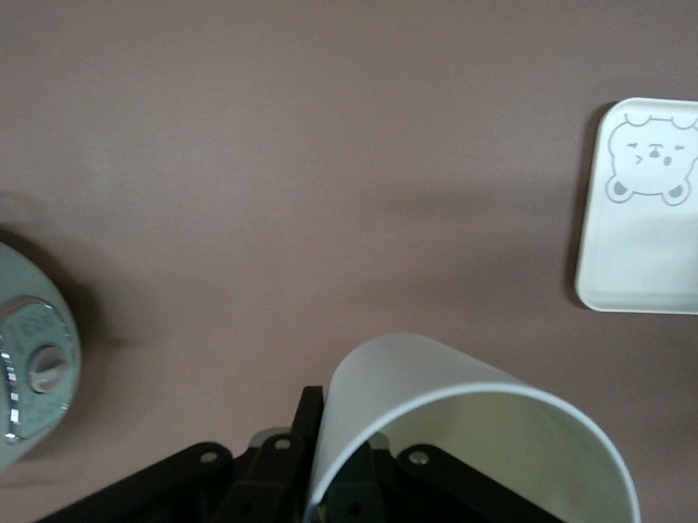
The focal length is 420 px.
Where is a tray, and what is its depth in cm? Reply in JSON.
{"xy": [645, 251], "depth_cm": 45.3}
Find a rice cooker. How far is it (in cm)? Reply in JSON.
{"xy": [28, 372], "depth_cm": 34.1}
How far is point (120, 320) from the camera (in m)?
0.44
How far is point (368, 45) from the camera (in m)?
0.40
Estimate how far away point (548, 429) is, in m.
0.15
